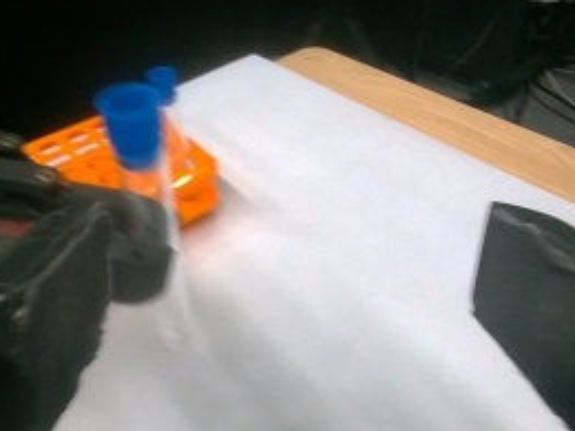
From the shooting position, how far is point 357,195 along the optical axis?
374 mm

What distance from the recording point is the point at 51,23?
88.5cm

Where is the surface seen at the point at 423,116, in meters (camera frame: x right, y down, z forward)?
(0.134, -0.099, 0.487)

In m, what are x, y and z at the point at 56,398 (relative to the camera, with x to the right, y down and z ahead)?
(-0.035, 0.028, 0.070)

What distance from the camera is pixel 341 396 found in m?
0.26

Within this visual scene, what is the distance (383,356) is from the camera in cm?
27.4

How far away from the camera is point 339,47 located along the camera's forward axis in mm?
1546

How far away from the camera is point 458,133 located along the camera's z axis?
46.4cm

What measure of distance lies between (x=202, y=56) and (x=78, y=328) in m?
1.30

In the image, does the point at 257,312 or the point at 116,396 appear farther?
the point at 257,312

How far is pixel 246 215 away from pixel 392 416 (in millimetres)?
172

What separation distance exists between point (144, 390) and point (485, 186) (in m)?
0.28

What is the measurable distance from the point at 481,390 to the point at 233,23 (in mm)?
1277

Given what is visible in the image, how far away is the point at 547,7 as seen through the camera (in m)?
1.55

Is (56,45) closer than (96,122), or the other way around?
(96,122)

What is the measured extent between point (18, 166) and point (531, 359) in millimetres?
157

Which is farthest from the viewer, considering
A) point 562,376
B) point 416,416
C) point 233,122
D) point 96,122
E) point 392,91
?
point 392,91

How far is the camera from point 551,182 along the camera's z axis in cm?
40.9

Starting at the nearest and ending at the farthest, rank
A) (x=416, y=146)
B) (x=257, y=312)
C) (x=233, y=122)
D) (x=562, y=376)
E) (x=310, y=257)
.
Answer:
(x=562, y=376) < (x=257, y=312) < (x=310, y=257) < (x=416, y=146) < (x=233, y=122)

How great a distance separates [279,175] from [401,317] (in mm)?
156

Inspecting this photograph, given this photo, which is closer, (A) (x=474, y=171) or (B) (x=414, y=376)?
(B) (x=414, y=376)

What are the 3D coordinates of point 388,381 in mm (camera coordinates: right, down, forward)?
(53, 88, 264)

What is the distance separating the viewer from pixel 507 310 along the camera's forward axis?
89 millimetres
